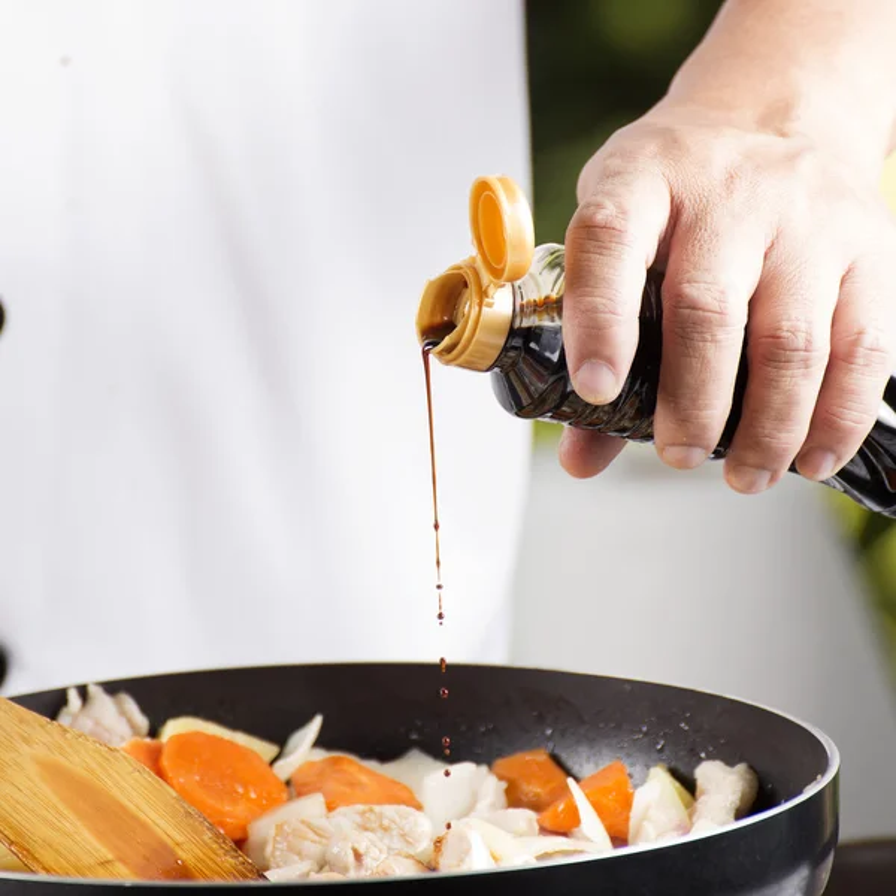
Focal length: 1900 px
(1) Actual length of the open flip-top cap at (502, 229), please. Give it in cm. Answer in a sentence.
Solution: The span of the open flip-top cap at (502, 229) along its longest direction is 2.7 centimeters.
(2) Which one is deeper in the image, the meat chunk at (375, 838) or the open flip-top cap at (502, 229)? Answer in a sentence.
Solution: Of the two, the open flip-top cap at (502, 229) and the meat chunk at (375, 838), the farther is the meat chunk.
